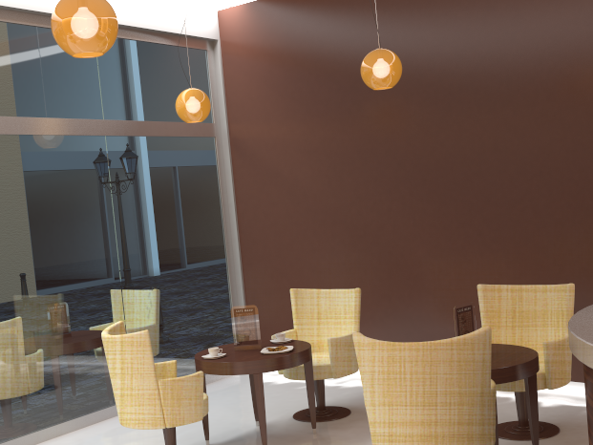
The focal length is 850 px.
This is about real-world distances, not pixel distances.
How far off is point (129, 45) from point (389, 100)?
246 cm

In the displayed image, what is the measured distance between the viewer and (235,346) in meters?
6.33

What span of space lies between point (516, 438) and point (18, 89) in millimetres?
4654

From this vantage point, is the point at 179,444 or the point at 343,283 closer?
the point at 179,444

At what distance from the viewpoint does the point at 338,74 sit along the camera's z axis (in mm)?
8103

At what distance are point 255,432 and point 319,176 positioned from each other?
9.20ft

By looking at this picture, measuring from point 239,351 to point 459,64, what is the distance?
3127mm

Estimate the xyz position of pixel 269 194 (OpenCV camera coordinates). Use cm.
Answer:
(-28, -29, 868)

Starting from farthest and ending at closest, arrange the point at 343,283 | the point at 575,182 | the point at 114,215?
the point at 343,283 → the point at 114,215 → the point at 575,182

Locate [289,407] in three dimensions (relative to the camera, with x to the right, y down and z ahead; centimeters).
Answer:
(-6, 159, 722)

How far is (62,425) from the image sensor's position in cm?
695

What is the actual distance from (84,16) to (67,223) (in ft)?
12.2

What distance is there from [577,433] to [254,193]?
419cm

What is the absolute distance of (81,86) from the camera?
24.3 feet

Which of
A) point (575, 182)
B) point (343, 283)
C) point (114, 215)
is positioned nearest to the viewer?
point (575, 182)

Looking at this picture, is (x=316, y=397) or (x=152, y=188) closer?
(x=316, y=397)

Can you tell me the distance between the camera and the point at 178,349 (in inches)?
322

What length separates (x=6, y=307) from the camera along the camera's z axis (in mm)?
6586

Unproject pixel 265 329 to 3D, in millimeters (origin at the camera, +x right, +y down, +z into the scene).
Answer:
(-321, 1126, 8829)

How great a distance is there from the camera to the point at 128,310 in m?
7.67

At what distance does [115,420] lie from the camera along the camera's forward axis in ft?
23.9

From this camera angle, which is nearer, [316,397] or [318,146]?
[316,397]

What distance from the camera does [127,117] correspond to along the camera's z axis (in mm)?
7826
